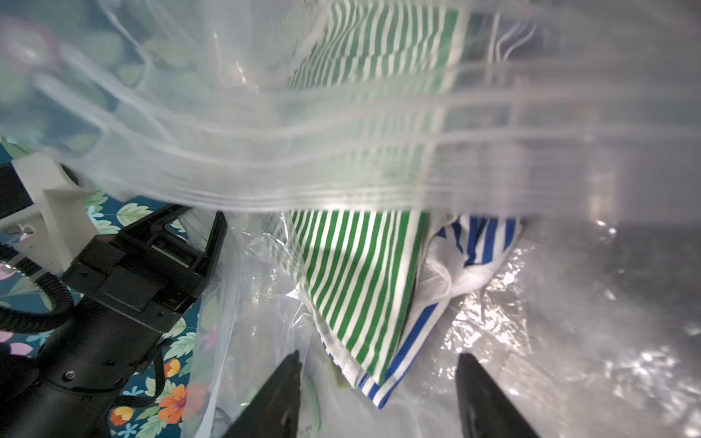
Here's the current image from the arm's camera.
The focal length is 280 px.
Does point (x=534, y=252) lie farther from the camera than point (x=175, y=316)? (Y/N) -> N
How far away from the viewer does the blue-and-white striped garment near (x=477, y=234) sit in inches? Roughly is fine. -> It's 5 inches away.
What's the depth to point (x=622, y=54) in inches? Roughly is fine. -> Somewhere near 4 inches.
